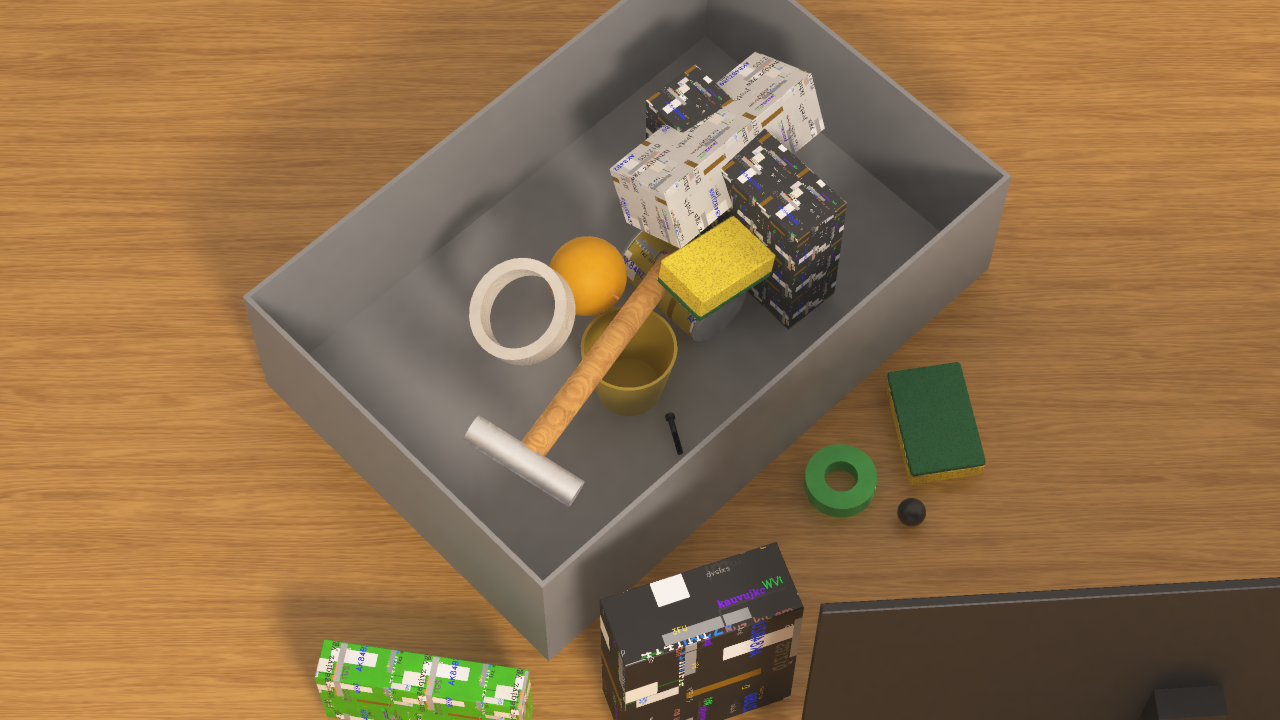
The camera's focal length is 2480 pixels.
Along the camera's viewing axis, the spot at (849, 87) is 2.43 m out.
From the spot at (346, 685) to the sponge at pixel (716, 268) it is 0.52 m.
From where the picture was taken, the box at pixel (703, 640) is about 2.05 m away.
The distance from the camera to the sponge at pixel (716, 268) is 2.31 m.
The distance between the lens and the spot at (346, 685) is 2.16 m.
The image puts the spot at (515, 40) at a depth of 2.60 m.
The depth at the spot at (568, 226) is 2.49 m.
